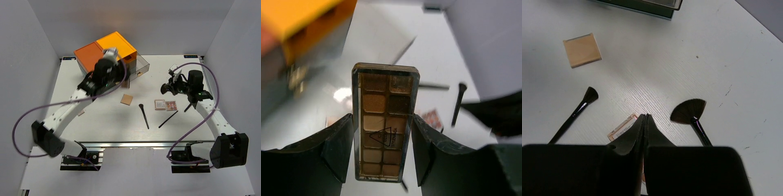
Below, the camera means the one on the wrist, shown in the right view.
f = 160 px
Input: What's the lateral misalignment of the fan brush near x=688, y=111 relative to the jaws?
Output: right by 0.08 metres
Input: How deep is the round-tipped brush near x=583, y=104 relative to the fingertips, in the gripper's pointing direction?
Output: 0.12 metres
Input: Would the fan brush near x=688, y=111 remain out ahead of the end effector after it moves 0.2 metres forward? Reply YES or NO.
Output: NO
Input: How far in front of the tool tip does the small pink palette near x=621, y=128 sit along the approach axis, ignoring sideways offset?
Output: 0.08 metres
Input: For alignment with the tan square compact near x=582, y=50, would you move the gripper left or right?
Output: left
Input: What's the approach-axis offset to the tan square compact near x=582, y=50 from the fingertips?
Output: 0.23 metres
